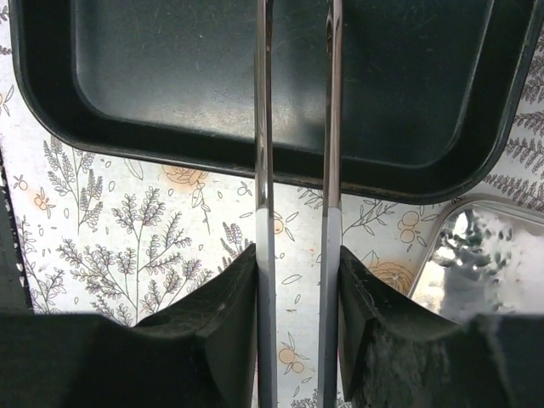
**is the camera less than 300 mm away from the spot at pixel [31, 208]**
yes

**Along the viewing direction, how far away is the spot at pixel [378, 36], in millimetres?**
roughly 181 mm

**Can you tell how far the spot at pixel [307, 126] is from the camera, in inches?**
roughly 7.8 in

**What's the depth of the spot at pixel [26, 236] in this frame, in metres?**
roughly 0.246 m

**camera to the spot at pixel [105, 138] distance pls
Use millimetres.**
roughly 200 mm

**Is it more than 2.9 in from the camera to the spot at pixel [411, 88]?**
yes

